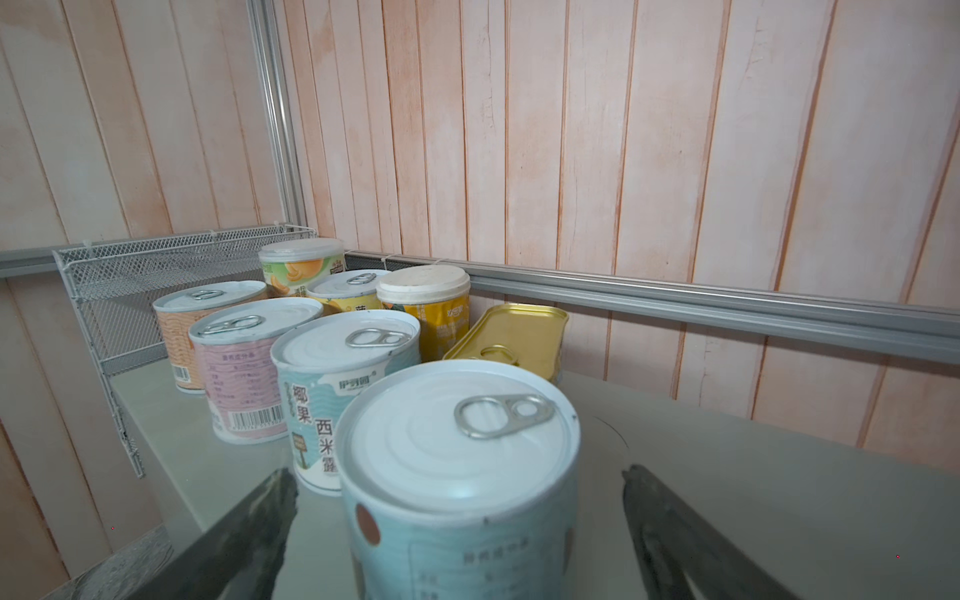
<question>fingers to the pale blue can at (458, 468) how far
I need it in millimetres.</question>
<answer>11 millimetres</answer>
